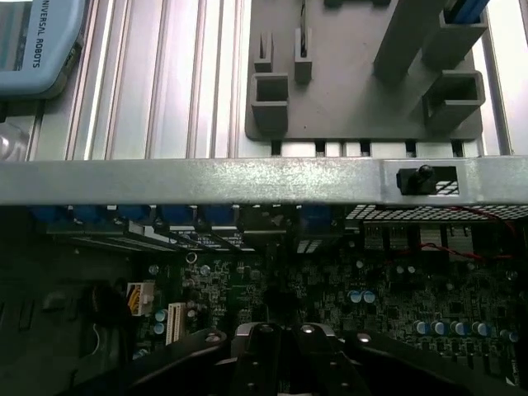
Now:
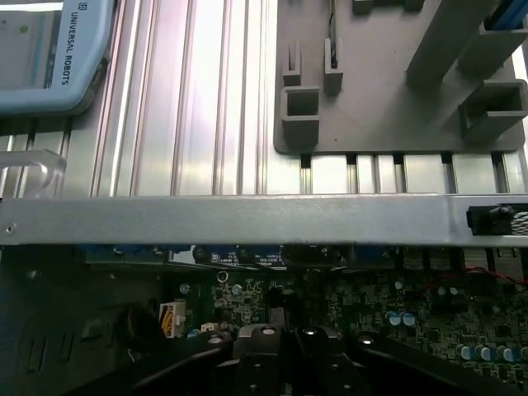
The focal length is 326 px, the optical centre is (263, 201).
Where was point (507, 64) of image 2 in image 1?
[468, 58]
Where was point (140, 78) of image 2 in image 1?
[114, 65]
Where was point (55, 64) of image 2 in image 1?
[26, 47]
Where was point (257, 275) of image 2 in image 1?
[226, 256]
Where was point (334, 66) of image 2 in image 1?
[304, 55]
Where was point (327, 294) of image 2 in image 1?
[293, 274]
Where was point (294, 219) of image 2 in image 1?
[239, 180]
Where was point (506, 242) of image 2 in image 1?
[432, 201]
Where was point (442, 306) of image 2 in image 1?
[401, 284]
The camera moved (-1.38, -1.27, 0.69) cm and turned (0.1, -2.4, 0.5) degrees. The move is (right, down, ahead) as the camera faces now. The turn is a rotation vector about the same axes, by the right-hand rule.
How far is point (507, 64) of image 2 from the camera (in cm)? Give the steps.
Same point in image 1: (468, 58)
Lens distortion: small
Without the rotation = (468, 58) rotated by (-0.1, 2.4, -0.5) degrees = (486, 53)
Disparity in x = 486 − 507 = -21 px
Pixels from centre = 486 − 263 = 223 px
Depth = (focal length × move right − pixels from centre × move ahead) / disparity = (326 × (-1.38) − 223 × 0.69) / (-21) = (-449.88 − 153.87) / (-21) = -603.75 / (-21) = 28.8 cm
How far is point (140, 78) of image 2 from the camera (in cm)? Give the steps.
Same point in image 1: (114, 65)
Lens distortion: small
Without the rotation = (114, 65) rotated by (-0.1, 2.4, -0.5) degrees = (129, 69)
Disparity in x = 129 − 140 = -11 px
Pixels from centre = 129 − 263 = -134 px
Depth = (focal length × move right − pixels from centre × move ahead) / disparity = (326 × (-1.38) − (-134) × 0.69) / (-11) = (-449.88 − (-92.46)) / (-11) = -357.42 / (-11) = 32.5 cm
